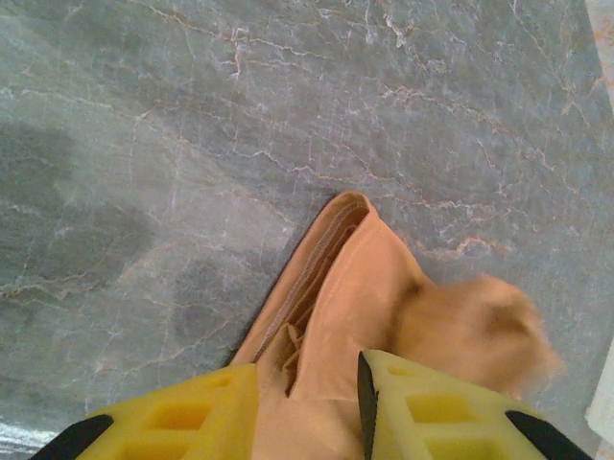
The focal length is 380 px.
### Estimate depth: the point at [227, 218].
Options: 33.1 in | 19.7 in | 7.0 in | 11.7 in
7.0 in

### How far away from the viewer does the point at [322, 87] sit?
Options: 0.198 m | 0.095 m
0.198 m

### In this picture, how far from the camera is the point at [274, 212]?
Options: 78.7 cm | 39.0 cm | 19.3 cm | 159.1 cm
19.3 cm

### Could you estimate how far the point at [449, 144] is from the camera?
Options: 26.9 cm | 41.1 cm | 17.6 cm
26.9 cm

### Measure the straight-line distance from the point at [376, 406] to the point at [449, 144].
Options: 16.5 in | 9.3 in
9.3 in

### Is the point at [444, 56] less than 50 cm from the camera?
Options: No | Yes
Yes

